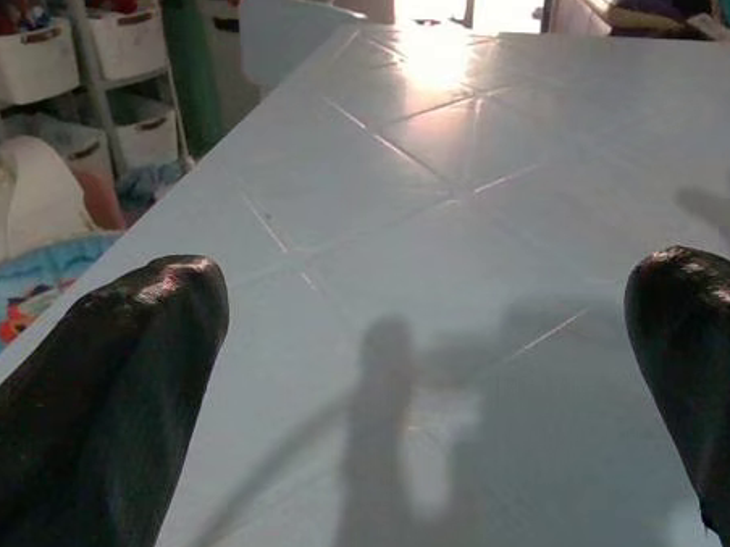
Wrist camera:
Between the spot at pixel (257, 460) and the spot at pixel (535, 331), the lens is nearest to the spot at pixel (257, 460).
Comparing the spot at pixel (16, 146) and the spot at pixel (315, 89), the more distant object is the spot at pixel (16, 146).
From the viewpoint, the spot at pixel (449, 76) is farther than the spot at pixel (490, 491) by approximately 33.7 centimeters.
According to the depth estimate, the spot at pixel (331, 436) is 22.3 centimeters from the camera.
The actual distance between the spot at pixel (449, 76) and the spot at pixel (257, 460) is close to 41.0 centimeters.
